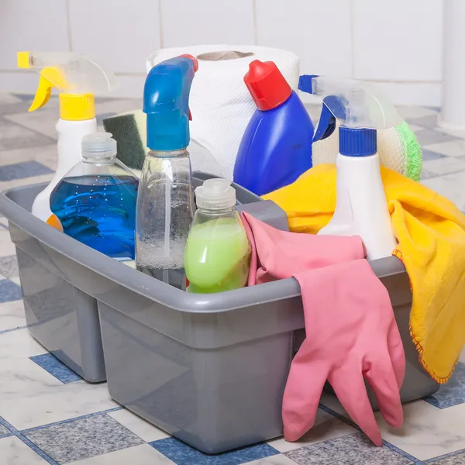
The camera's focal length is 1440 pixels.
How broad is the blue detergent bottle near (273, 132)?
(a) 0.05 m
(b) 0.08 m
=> b
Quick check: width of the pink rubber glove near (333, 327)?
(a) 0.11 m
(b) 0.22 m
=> a
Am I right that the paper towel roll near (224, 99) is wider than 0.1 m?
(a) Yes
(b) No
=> a
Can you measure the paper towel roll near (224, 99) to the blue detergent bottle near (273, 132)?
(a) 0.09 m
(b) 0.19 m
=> a
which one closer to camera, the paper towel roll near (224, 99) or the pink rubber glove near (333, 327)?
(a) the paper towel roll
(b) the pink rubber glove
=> b
